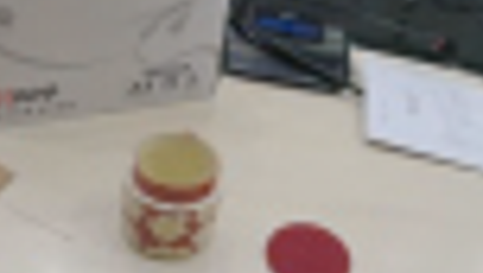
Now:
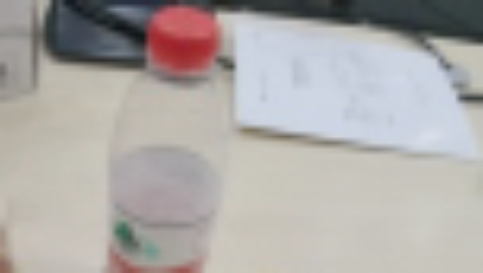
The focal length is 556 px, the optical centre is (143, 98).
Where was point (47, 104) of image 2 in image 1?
[223, 108]
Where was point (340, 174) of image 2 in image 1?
[438, 183]
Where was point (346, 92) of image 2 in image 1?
[446, 122]
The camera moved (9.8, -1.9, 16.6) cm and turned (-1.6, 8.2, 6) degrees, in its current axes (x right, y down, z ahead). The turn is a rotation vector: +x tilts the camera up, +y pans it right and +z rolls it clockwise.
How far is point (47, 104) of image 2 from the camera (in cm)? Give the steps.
Match in image 1: (223, 108)
Lens distortion: small
With the camera's turn undone = (223, 108) rotated by (1.6, -8.2, -6) degrees = (143, 88)
Parallax in x = 143 - 47 = 96 px
Pixels from centre = 143 - 143 = 0 px
Depth = (focal length * move right - pixels from centre * move ahead) / parallax = (556 * 9.8 - 0 * 16.6) / 96 = (5448.8 - 0) / 96 = 5448.8 / 96 = 56.8 cm
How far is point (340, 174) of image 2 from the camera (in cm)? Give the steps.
Match in image 1: (438, 183)
Lens distortion: too large to triangulate
Depth by eye: about 51.6 cm
